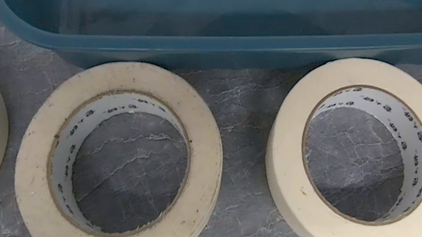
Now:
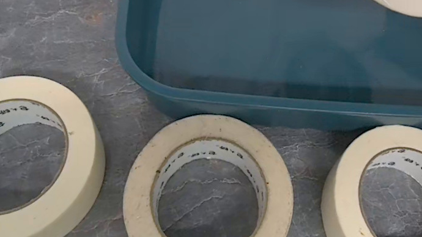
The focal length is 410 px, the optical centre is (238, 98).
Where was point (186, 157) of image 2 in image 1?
[100, 114]
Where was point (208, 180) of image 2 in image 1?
[132, 138]
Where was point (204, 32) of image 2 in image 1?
out of view
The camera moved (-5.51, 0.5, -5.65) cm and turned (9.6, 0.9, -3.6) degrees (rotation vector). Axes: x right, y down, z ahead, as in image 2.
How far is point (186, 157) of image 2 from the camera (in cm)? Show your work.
Match in image 1: (100, 114)
Lens distortion: small
Corrected for the turn = (100, 114) rotated by (-9.6, -0.9, 3.6) degrees = (87, 175)
Parallax in x = 87 - 186 = -99 px
Pixels from centre = 87 - 238 = -151 px
Depth = (focal length * move right - pixels from centre * move ahead) / parallax = (410 * (-5.51) - (-151) * (-5.65)) / (-99) = (-2259.1 - 853.15) / (-99) = -3112.25 / (-99) = 31.4 cm
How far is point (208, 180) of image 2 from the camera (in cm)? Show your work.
Match in image 1: (132, 138)
Lens distortion: small, but non-square pixels can throw off triangulation
Depth ≈ 32.1 cm
